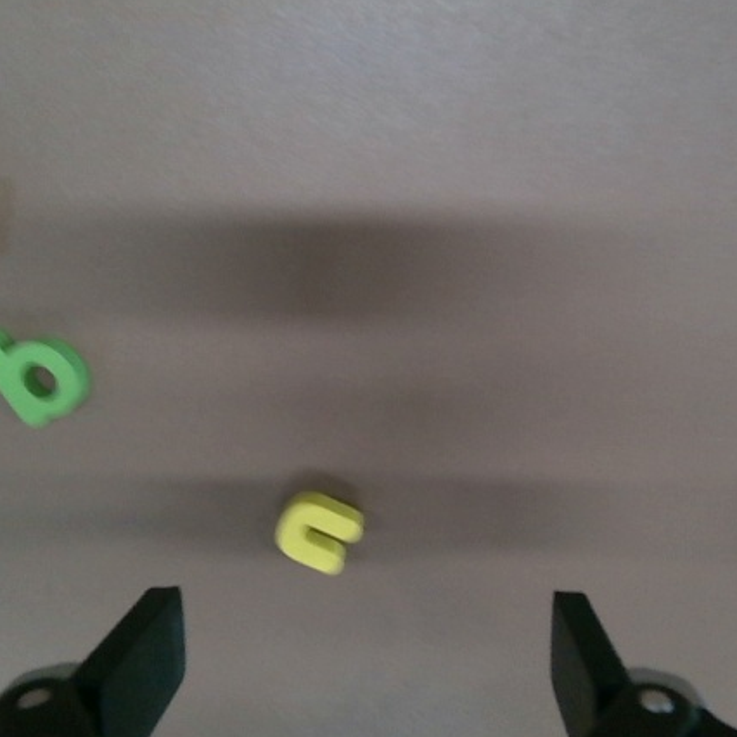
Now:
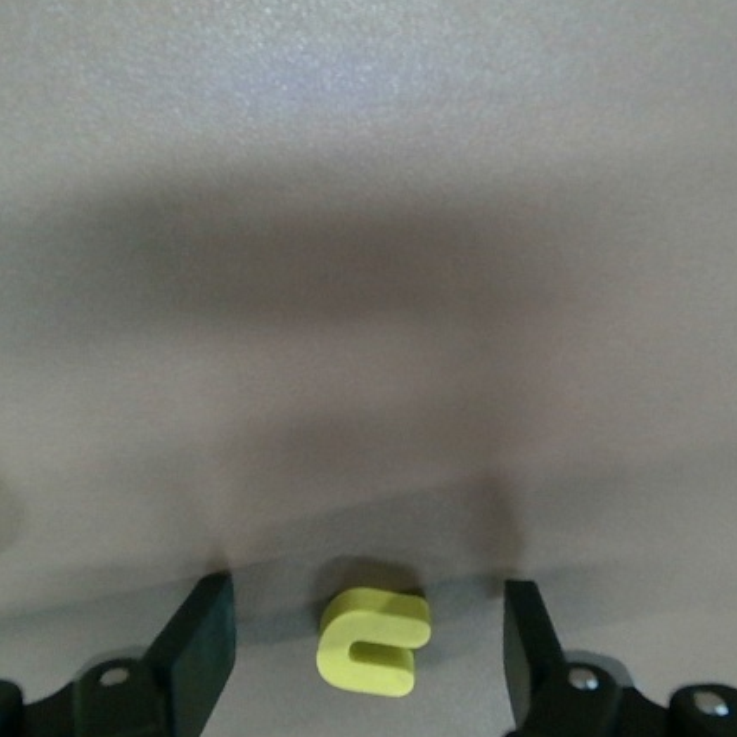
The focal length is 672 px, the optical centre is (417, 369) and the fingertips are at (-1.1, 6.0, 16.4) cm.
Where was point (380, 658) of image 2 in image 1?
[322, 543]
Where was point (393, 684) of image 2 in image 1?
[328, 565]
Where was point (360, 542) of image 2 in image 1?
[326, 461]
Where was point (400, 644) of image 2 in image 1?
[339, 537]
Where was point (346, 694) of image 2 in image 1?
[293, 562]
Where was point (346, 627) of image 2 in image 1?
[302, 514]
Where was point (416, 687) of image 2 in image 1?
[344, 570]
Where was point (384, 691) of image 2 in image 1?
[321, 568]
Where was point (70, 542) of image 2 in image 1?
[138, 416]
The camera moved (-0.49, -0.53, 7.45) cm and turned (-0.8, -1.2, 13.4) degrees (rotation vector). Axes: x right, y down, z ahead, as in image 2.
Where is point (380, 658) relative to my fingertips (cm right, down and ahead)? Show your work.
Match in image 1: (322, 543)
Lens distortion: small
Without the rotation = (322, 543) rotated by (0.8, 1.2, -13.4) degrees = (378, 548)
Parallax in y = 548 − 658 = -110 px
Pixels from centre = 548 − 369 = 179 px
Depth = (focal length × move down − pixels from centre × move ahead) ÷ parallax = (672 × (-0.53) − 179 × 7.45) ÷ (-110) = (-356.16 − 1333.55) ÷ (-110) = -1689.71 ÷ (-110) = 15.4 cm
Right of the camera = (x − centre x) × depth ÷ focal length = (380 − 417) × 15.4 ÷ 672 = -0.8 cm
Down from the camera = (y − centre y) × depth ÷ focal length = (658 − 369) × 15.4 ÷ 672 = 6.6 cm
From the fingertips = (right, down, depth) − fingertips = (-0.8, 6.6, 15.4) − (-1.1, 6.0, 16.4) = (0.3, 0.6, -1.0) cm
Would closing now pinch that exact spot? yes
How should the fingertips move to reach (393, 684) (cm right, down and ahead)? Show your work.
Match in image 1: (328, 565)
Lens distortion: small
Without the rotation = (328, 565) rotated by (0.8, 1.2, -13.4) degrees = (389, 568)
Parallax in y = 568 − 684 = -116 px
Pixels from centre = 568 − 369 = 199 px
Depth = (focal length × move down − pixels from centre × move ahead) ÷ parallax = (672 × (-0.53) − 199 × 7.45) ÷ (-116) = (-356.16 − 1482.55) ÷ (-116) = -1838.71 ÷ (-116) = 15.9 cm
Right of the camera = (x − centre x) × depth ÷ focal length = (393 − 417) × 15.9 ÷ 672 = -0.6 cm
Down from the camera = (y − centre y) × depth ÷ focal length = (684 − 369) × 15.9 ÷ 672 = 7.5 cm
From the fingertips = (right, down, depth) − fingertips = (-0.6, 7.5, 15.9) − (-1.1, 6.0, 16.4) = (0.5, 1.5, -0.5) cm
Would closing now pinch that exact spot? maybe
